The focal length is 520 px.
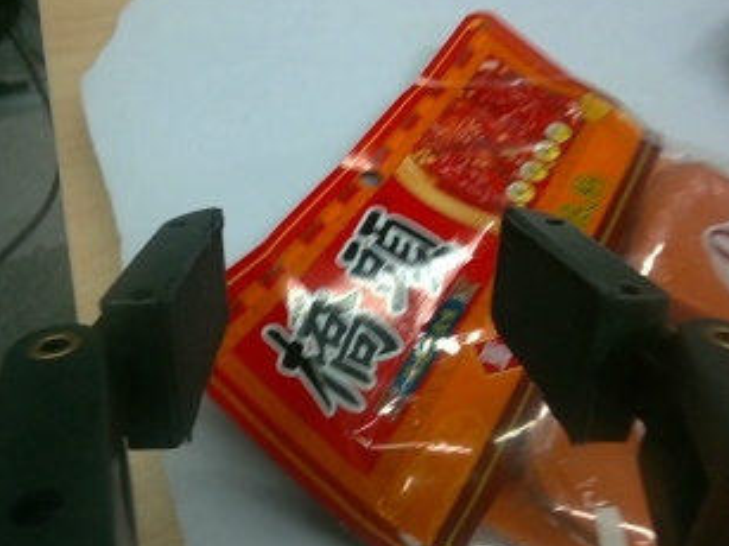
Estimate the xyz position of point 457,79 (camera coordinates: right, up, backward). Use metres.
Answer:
(0.035, 0.074, -0.200)

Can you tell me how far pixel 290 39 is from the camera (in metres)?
0.22

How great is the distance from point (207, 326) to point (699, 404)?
7.5cm

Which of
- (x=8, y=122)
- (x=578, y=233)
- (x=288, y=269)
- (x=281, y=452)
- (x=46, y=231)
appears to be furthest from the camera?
(x=8, y=122)

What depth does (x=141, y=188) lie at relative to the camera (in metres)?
0.17

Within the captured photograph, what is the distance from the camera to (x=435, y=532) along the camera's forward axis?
117 millimetres

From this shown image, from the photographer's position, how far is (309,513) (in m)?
0.12

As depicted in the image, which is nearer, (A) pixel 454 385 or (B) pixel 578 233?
(B) pixel 578 233

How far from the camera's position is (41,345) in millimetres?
70

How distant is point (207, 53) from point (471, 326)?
153 mm

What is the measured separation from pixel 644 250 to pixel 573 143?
0.05 meters

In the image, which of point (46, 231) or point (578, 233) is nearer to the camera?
point (578, 233)

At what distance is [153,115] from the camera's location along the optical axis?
7.28 inches

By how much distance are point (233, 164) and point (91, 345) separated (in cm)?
11.8

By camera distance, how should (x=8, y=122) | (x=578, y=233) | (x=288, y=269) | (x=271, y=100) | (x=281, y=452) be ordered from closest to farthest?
(x=578, y=233), (x=281, y=452), (x=288, y=269), (x=271, y=100), (x=8, y=122)

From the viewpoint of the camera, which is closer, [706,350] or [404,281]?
[706,350]

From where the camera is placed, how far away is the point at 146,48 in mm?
204

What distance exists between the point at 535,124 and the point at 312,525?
15.4 cm

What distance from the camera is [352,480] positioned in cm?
12.1

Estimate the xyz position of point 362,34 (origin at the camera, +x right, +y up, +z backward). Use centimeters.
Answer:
(-0.1, 10.3, -22.3)

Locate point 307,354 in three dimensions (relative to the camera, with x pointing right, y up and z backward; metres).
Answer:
(-0.015, -0.021, -0.135)

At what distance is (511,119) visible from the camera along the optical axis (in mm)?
193
